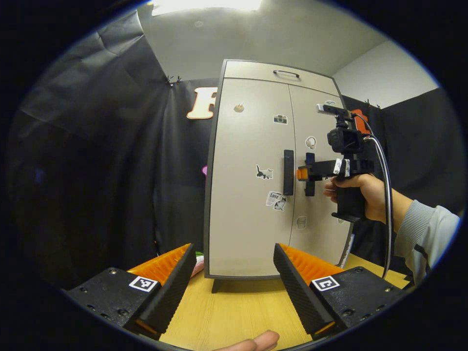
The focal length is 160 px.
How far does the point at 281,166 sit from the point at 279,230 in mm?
213

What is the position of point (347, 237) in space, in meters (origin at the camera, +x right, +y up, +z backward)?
(0.418, -0.258, -0.418)

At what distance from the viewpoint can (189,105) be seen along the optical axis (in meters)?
0.893

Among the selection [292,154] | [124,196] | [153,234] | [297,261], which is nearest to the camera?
[297,261]

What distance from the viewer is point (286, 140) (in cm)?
44.5

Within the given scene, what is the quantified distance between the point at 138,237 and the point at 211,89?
1.114 meters

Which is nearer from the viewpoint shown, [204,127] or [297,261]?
[297,261]

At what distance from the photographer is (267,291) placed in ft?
1.412

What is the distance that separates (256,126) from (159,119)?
695 mm

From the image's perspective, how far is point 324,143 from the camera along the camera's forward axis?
438mm

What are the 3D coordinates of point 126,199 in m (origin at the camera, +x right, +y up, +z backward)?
(-0.487, -0.122, -0.578)

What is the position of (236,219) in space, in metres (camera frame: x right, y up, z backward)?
(0.008, -0.143, -0.424)

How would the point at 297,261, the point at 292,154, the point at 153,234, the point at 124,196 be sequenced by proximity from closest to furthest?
the point at 297,261
the point at 292,154
the point at 124,196
the point at 153,234

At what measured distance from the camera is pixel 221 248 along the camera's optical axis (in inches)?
16.42

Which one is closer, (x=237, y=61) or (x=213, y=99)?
(x=237, y=61)

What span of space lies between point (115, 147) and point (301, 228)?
0.752 meters

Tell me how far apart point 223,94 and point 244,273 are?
0.680 meters

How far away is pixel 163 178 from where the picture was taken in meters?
0.850

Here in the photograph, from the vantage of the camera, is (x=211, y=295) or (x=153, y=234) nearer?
(x=211, y=295)

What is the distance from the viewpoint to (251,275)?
42.1cm

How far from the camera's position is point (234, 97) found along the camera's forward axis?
45.9cm

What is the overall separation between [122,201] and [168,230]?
395 millimetres

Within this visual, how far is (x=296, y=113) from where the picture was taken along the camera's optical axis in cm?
45.4
